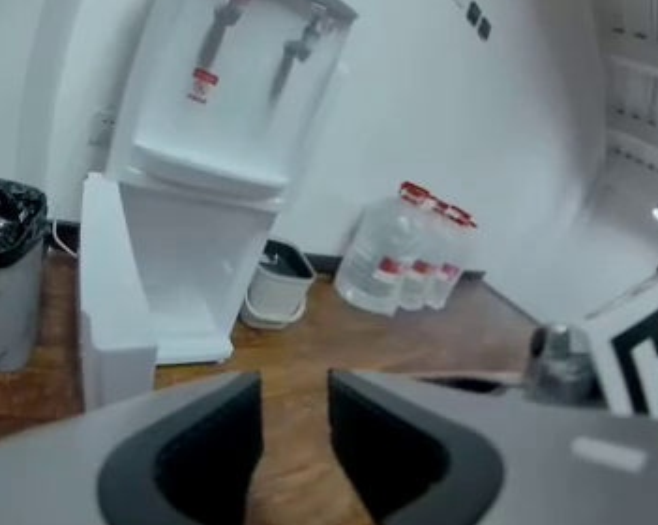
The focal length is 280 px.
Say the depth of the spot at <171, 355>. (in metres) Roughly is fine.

0.50 m, roughly.

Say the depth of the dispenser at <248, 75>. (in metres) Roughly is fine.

0.33 m, roughly.

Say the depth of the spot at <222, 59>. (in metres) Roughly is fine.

0.29 m, roughly.

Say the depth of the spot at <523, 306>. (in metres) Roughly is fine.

2.26 m, roughly.

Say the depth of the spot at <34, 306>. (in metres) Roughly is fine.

0.33 m, roughly.

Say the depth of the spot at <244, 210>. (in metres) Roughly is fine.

0.43 m, roughly.

